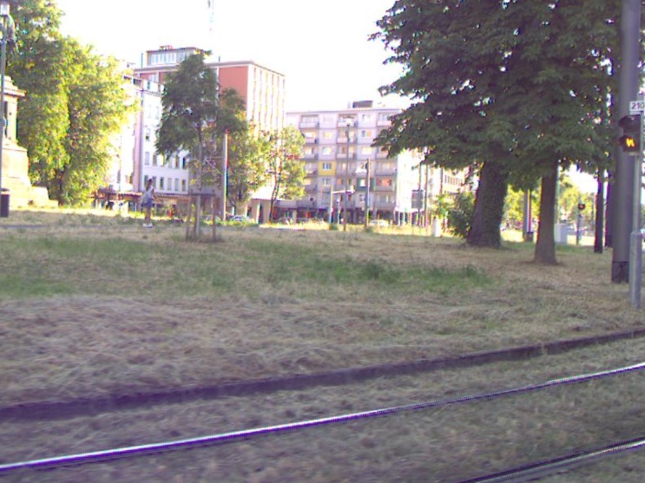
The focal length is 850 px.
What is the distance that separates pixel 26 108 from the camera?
54.3 metres

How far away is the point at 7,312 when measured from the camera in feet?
25.6

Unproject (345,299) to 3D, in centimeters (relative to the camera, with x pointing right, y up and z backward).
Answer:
(25, -67, -1059)

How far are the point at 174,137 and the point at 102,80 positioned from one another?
5022cm

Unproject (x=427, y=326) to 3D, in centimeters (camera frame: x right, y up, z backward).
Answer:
(112, -92, -1005)

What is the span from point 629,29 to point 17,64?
47466mm

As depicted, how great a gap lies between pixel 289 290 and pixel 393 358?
3748mm

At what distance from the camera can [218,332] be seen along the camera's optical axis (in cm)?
804

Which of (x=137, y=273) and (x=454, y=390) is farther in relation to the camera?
(x=137, y=273)

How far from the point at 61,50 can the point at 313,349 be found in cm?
5376

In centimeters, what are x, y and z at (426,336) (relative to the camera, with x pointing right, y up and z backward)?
(105, -96, -941)

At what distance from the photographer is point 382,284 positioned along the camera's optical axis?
13.5 meters

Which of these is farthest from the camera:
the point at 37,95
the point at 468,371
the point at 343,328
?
the point at 37,95

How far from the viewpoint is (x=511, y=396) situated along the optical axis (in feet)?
24.5

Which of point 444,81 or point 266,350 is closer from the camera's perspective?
point 266,350

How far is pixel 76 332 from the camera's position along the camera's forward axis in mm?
7472

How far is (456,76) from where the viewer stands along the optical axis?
21943mm

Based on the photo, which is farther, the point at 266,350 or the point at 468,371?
the point at 468,371

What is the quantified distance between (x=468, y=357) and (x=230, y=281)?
3.90 m

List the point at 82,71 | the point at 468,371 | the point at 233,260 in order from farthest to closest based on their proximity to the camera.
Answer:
the point at 82,71 > the point at 233,260 > the point at 468,371

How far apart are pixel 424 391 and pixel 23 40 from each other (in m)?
57.5

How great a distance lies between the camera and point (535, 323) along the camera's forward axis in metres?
11.0

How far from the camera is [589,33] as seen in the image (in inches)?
717
